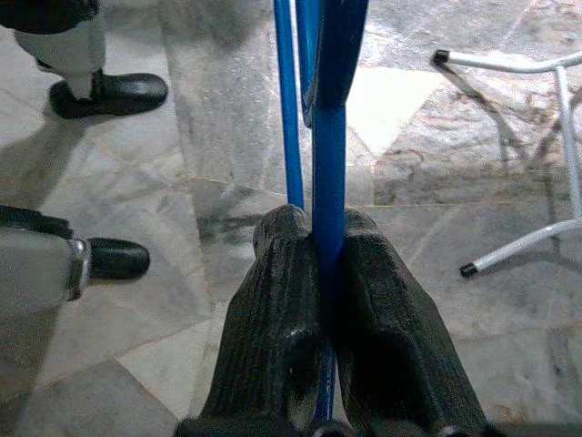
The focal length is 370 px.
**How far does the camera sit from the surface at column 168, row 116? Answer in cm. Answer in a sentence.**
Relative to the camera, the surface at column 168, row 116 sits at a depth of 66.8 centimetres.

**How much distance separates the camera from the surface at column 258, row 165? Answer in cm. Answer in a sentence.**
The estimated depth of the surface at column 258, row 165 from the camera is 69.9 centimetres.

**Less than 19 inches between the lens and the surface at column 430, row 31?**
No.

